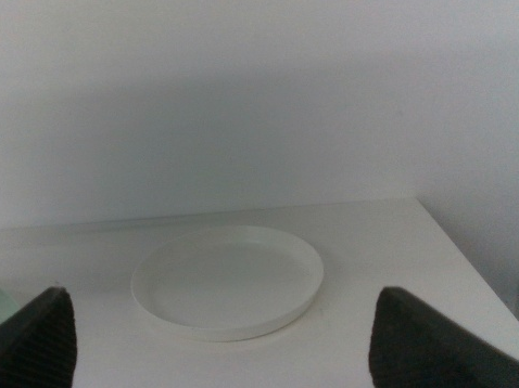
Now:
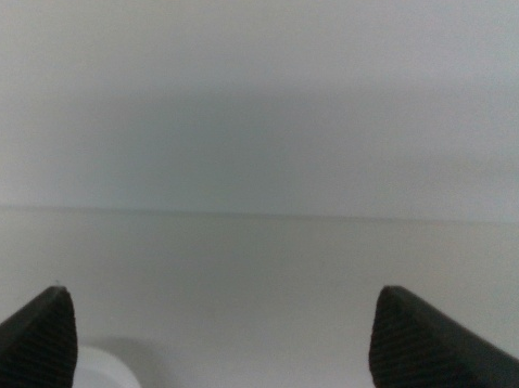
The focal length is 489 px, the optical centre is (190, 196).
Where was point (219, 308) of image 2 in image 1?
[96, 272]
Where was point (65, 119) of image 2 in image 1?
out of view
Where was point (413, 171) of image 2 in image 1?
[258, 159]
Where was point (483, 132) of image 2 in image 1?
[301, 117]
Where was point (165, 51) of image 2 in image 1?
[52, 57]
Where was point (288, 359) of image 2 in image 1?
[154, 291]
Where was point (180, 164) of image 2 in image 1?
[67, 169]
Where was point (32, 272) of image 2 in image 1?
out of view
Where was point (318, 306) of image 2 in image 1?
[185, 259]
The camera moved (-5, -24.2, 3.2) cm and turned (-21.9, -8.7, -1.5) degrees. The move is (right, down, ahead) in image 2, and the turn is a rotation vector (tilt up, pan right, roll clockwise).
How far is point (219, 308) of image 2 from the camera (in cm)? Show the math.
In image 1: (96, 272)
Lens distortion: small
With the camera's turn undone = (96, 272) rotated by (21.9, 8.7, 1.5) degrees = (172, 81)
Parallax in y = 81 − 308 = -227 px
Pixels from centre = 81 − 196 = -115 px
Depth = (focal length × move down − pixels from centre × move ahead) ÷ parallax = (489 × (-24.2) − (-115) × 3.2) ÷ (-227) = (-11833.8 − (-368)) ÷ (-227) = -11465.8 ÷ (-227) = 50.5 cm
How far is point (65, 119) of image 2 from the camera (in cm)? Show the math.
In image 1: out of view, so can't triangulate
Depth ≈ 55.8 cm
